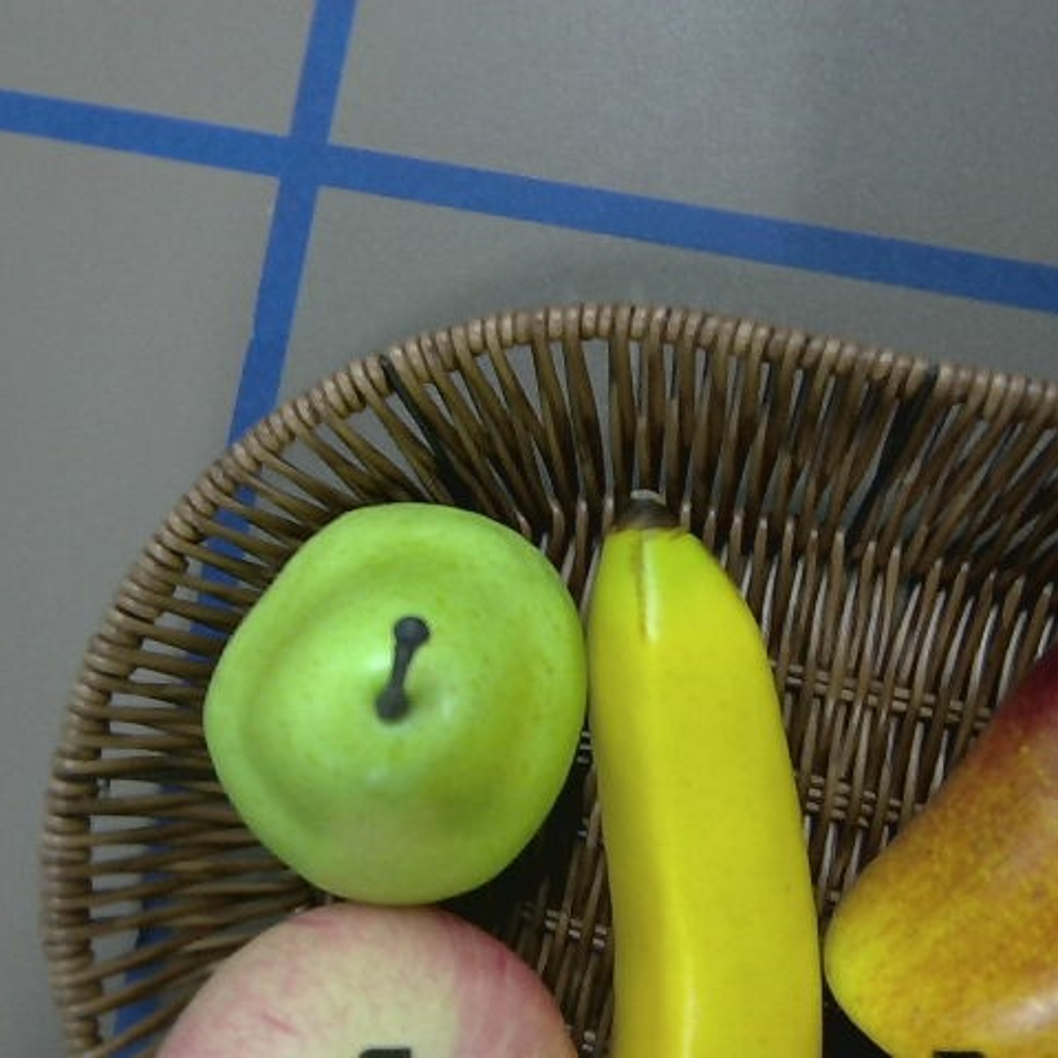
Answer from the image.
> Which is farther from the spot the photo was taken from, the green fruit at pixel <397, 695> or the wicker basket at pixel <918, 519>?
The wicker basket sits farther back.
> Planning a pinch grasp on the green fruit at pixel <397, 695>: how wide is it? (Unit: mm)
66 mm
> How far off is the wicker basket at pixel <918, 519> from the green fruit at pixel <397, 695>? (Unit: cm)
11.1 cm or so.
